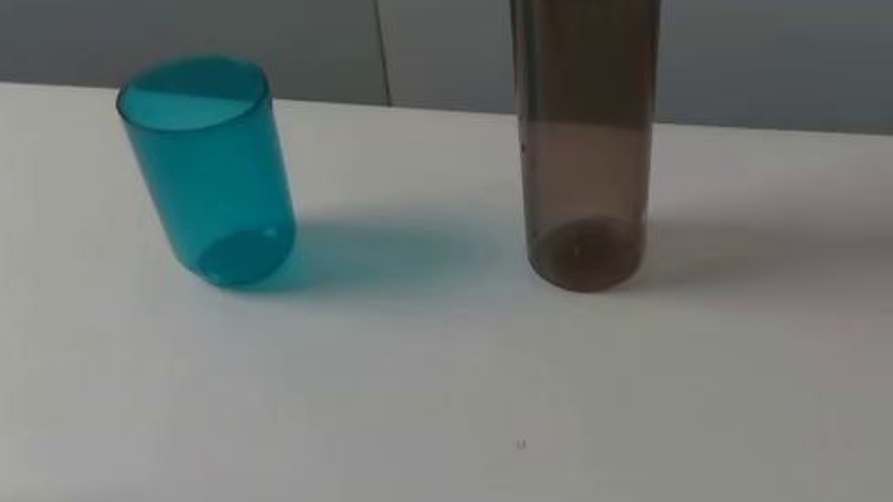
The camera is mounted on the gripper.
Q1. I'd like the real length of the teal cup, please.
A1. 11.3 cm

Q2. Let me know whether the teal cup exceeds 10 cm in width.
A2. no

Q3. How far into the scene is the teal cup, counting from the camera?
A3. 52.0 cm

